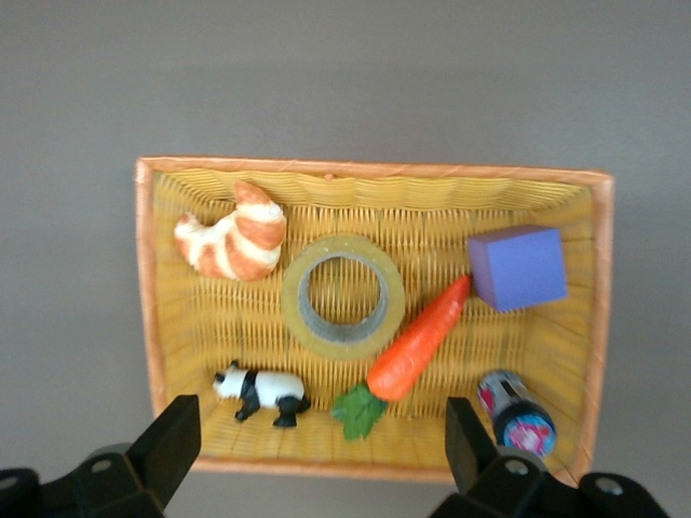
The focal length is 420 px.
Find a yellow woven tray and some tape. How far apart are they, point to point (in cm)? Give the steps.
Yellow woven tray: pixel (418, 210), depth ≈ 40.3 cm
Tape: pixel (327, 339), depth ≈ 38.1 cm
Difference in the image plane ≈ 14.7 cm
Depth difference = 40.3 - 38.1 = 2.2 cm
Distance = √(difference in the image plane² + depth difference²) = √(14.7² + 2.2²) = 14.9 cm
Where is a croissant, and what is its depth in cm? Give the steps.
Location: (241, 247)
Edge pixels: (192, 265), (281, 210)
Span in pixels = √((281 - 192)² + (265 - 210)²) = 105 px
Physical span ≈ 9.6 cm
Depth = focal length × physical span / span in pixels = 420 × 9.6 / 105 = 38.4 cm
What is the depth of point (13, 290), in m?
0.426
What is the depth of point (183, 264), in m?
0.395
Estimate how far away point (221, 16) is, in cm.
38.4
